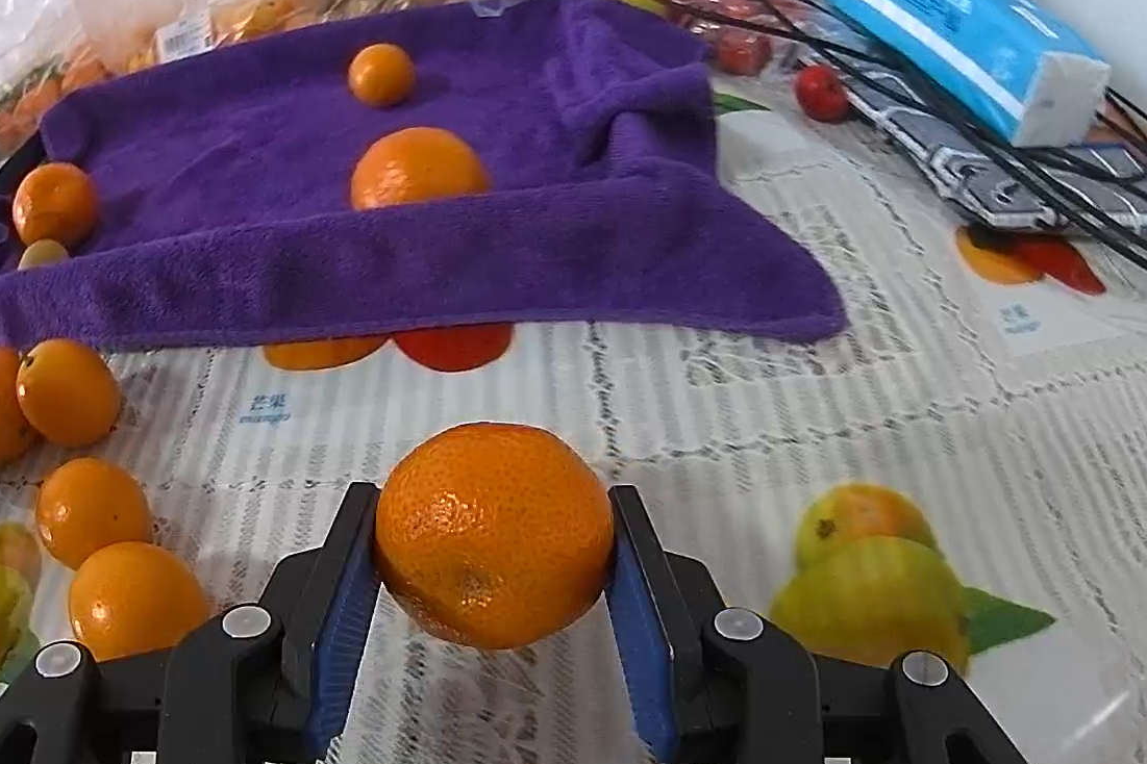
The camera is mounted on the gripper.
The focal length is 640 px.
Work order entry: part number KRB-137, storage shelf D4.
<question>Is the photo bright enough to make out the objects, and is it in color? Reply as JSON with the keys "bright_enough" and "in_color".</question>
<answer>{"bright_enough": true, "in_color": true}</answer>
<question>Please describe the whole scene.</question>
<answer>A black gripper with blue pads holds an orange citrus fruit above a table covered with a white, fruit-patterned cloth. More orange fruits lie to the left and on a purple towel behind it. Plastic bags, black cables and a blue and white package are near the top edge.</answer>
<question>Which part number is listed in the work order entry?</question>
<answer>The part number listed is KRB-137.</answer>
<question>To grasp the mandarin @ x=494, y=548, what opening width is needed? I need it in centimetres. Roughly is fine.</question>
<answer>approx. 4 centimeters</answer>
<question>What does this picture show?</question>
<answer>It shows a two-fingered gripper holding an orange citrus fruit over a patterned tablecloth, with a purple towel and other orange fruits around it.</answer>
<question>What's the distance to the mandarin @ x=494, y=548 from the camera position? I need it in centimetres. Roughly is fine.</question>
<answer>approx. 9 centimeters</answer>
